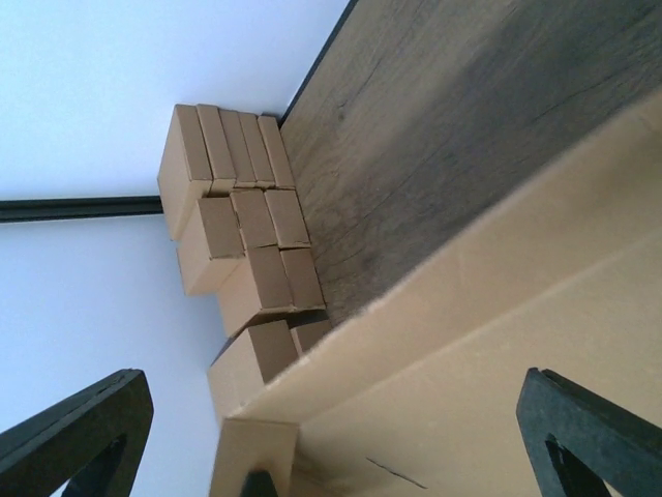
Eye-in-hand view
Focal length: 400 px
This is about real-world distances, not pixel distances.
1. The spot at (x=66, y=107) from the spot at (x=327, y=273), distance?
426 mm
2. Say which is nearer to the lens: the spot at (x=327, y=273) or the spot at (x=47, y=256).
the spot at (x=327, y=273)
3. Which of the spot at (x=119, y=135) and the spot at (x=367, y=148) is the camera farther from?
the spot at (x=119, y=135)
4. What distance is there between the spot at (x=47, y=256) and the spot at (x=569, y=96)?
797 mm
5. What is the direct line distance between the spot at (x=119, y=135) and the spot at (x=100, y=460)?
646 mm
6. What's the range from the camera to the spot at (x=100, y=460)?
83 mm
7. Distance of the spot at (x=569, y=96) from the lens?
293 mm
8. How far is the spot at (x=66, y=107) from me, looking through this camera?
543 mm
